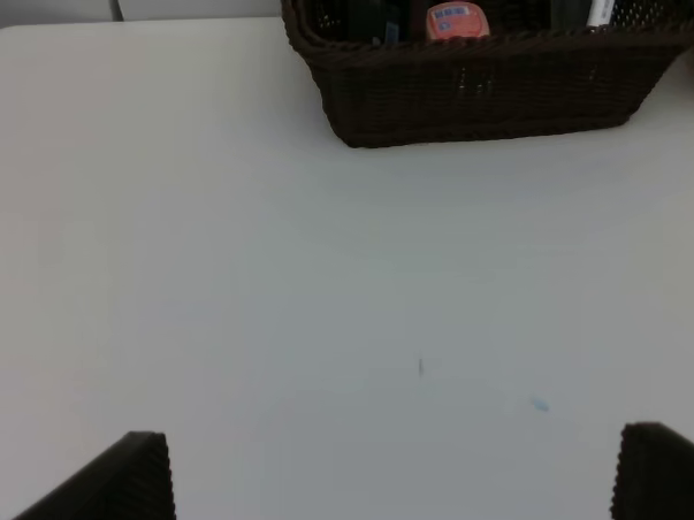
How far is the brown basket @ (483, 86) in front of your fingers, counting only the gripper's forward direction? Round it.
The brown basket @ (483, 86): 0.26 m.
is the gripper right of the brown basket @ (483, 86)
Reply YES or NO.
NO
